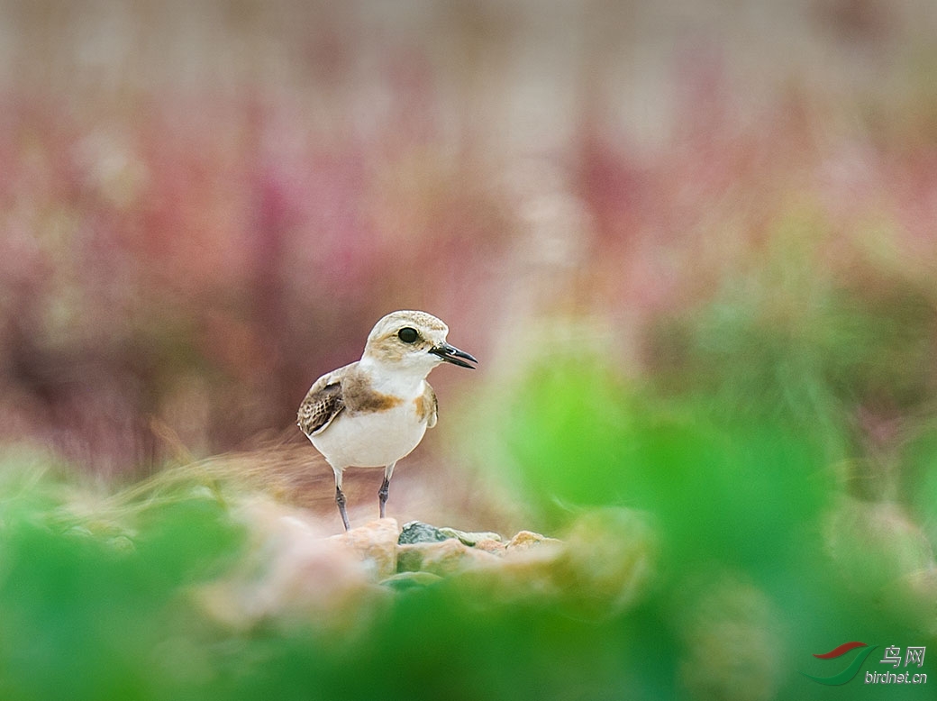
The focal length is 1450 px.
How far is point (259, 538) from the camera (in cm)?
34.3
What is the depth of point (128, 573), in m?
0.337
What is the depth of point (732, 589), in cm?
33.8
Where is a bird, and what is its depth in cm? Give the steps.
Position in the image: (378, 398)
Edges: (335, 501), (435, 318)
Apparent size = √((435 − 335)² + (501 − 318)²) = 209 px
True size ≈ 9.0 cm
Distance from the camera = focal length × true size / apparent size = 1450 × 9.0 / 209 = 62.4 cm
